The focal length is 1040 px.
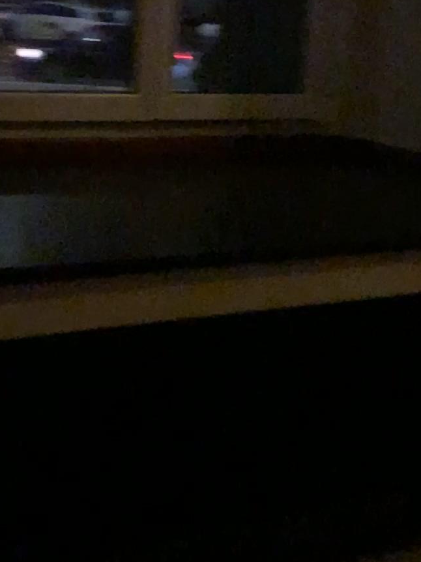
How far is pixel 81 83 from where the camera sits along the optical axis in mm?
2848

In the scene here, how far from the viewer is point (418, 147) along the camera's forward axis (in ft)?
9.39

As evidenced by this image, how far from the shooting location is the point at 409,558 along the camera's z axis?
104 inches

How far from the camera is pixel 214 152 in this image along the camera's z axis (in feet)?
9.85

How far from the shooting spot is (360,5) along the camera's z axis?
2.95m
